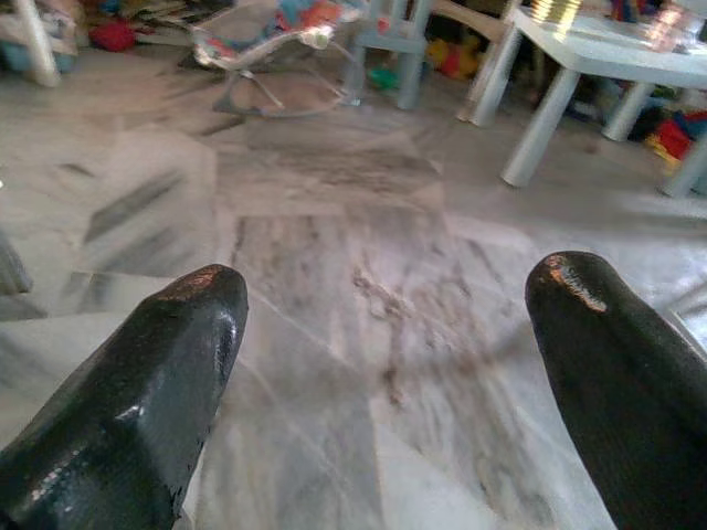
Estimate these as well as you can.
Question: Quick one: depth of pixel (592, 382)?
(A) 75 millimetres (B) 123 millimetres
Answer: A

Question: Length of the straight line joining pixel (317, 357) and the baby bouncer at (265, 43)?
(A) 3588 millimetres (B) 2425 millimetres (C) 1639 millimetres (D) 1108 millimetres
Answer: D

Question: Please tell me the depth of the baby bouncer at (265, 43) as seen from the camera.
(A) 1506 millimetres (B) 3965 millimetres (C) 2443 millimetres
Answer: A

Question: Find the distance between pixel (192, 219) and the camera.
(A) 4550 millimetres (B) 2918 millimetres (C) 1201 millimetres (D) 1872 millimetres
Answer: C

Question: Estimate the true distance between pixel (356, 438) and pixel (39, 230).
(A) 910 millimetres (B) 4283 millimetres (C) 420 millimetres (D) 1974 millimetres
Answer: A

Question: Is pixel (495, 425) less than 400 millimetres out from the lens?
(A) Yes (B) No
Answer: B

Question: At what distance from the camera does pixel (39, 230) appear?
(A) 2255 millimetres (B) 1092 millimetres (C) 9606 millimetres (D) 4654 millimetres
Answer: B

